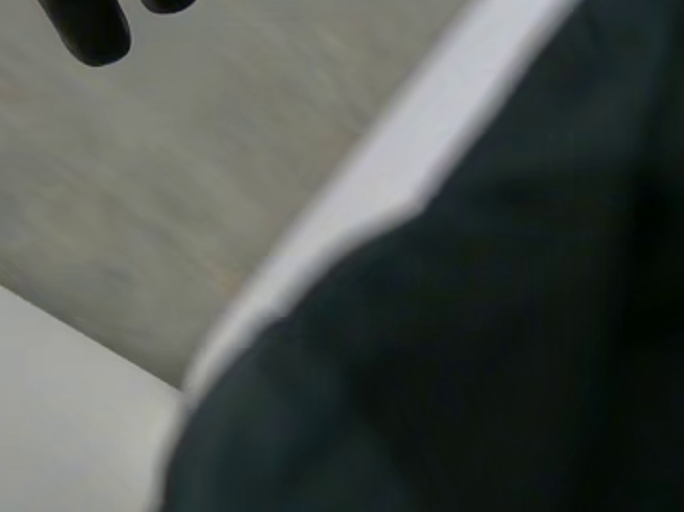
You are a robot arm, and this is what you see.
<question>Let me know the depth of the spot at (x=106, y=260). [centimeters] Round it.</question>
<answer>The camera is 54 centimeters from the spot at (x=106, y=260).</answer>
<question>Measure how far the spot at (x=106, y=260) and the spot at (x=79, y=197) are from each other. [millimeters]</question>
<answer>Roughly 48 millimeters in a straight line.</answer>
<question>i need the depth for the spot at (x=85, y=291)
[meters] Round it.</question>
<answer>0.54 meters or so.</answer>
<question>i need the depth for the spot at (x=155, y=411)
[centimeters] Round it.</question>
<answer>Maybe 53 centimeters.</answer>
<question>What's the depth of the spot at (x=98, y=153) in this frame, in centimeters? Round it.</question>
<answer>That's 52 centimeters.</answer>
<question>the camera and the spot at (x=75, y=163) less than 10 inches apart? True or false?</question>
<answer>false</answer>
